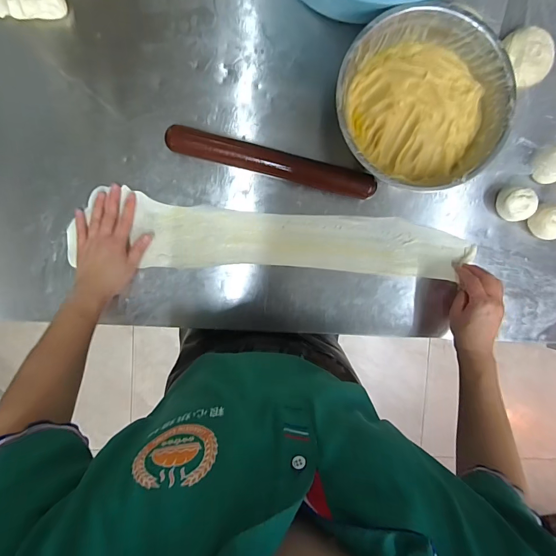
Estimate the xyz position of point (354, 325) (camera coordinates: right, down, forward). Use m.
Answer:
(0.128, 0.079, 0.597)

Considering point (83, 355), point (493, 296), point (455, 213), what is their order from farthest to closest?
1. point (455, 213)
2. point (493, 296)
3. point (83, 355)

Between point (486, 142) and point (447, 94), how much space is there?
0.300 ft

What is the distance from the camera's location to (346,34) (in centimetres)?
54.4

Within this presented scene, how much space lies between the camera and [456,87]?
0.538m

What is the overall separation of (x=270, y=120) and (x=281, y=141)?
1.44 inches

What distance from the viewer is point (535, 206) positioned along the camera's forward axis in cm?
55.1

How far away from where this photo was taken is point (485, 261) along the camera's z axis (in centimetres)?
61.2

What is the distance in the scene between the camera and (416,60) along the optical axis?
0.536 m

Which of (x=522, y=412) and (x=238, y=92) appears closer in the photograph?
(x=238, y=92)

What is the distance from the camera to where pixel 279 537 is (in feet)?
0.639

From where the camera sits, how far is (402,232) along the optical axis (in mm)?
588

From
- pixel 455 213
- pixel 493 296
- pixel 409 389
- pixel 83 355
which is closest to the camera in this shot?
pixel 83 355

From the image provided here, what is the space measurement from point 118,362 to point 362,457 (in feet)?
5.031

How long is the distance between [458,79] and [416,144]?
0.110m

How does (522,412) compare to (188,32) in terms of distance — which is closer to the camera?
(188,32)

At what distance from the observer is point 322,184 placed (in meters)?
0.578

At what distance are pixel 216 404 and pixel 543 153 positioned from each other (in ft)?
2.018

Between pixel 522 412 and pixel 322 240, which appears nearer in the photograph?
pixel 322 240

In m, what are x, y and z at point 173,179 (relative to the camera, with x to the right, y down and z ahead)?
(-0.164, -0.155, 0.566)

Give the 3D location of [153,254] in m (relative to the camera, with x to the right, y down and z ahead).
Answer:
(-0.200, -0.037, 0.573)

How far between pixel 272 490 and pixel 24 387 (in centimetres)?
32.5

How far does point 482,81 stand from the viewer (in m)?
0.536
